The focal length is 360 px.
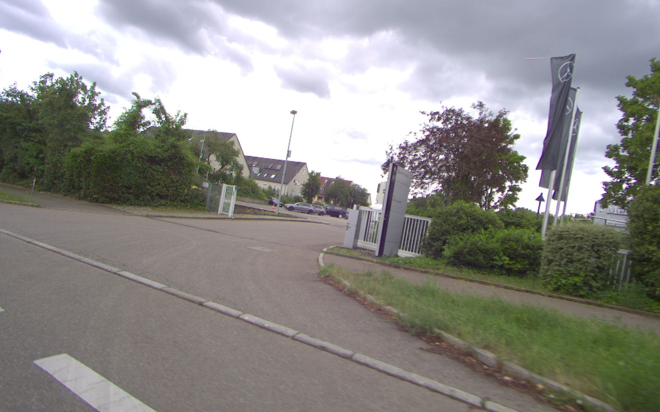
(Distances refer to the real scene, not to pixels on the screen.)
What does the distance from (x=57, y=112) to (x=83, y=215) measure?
10.2 m

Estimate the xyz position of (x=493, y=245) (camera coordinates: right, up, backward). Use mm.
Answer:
(4787, -1118, -10310)

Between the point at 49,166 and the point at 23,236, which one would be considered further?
the point at 49,166

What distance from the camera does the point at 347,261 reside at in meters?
10.8

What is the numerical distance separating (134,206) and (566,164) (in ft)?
73.2

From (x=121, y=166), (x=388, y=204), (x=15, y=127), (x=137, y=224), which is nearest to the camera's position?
(x=388, y=204)

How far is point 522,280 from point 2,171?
111ft

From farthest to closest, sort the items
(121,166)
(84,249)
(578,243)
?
(121,166)
(578,243)
(84,249)

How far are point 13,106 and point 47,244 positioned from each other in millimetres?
25269

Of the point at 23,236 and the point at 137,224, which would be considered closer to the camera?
the point at 23,236

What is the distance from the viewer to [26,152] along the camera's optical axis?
2427 centimetres

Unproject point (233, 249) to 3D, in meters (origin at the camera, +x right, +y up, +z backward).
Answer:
(-2.85, -1.26, -10.62)

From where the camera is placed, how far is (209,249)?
400 inches

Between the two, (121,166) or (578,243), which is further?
(121,166)

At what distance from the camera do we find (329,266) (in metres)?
8.35

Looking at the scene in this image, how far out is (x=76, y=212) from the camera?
16.1 meters

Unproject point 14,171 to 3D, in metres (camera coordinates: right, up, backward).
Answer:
(-22.62, 2.39, -26.00)

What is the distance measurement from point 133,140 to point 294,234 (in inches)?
432

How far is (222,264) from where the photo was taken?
26.5 feet

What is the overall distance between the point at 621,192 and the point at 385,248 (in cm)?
1113

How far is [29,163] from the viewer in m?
24.1

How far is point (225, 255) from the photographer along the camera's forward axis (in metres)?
9.45

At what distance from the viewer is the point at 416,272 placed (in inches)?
407
